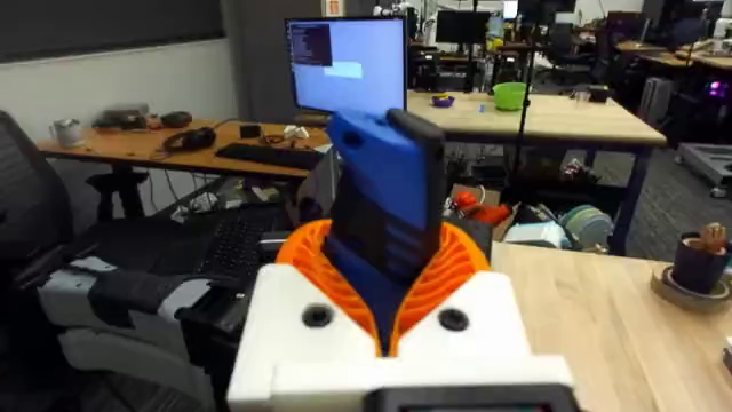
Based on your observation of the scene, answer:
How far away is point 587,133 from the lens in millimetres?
2033

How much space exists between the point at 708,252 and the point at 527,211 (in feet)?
1.35

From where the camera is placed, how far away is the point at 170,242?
0.86m

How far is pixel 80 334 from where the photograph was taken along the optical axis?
16.79 inches

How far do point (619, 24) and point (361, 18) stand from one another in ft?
17.69

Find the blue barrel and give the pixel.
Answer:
(383, 218)

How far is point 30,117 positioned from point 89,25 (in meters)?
0.52

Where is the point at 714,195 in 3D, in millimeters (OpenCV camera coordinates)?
(2624, -35, 3193)

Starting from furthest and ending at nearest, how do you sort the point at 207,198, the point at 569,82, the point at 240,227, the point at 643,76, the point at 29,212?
the point at 569,82 > the point at 643,76 > the point at 207,198 > the point at 29,212 > the point at 240,227

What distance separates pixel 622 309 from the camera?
693mm

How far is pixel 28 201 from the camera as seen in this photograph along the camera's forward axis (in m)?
1.43

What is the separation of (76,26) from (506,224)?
2.04 metres

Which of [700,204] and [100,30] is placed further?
[700,204]

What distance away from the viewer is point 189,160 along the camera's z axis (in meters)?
1.49

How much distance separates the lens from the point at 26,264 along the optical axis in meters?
1.39

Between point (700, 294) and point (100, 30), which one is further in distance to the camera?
point (100, 30)

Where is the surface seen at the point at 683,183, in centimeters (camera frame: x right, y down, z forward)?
(255.6, -13.1, 341.6)

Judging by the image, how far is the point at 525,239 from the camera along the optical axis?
940 mm
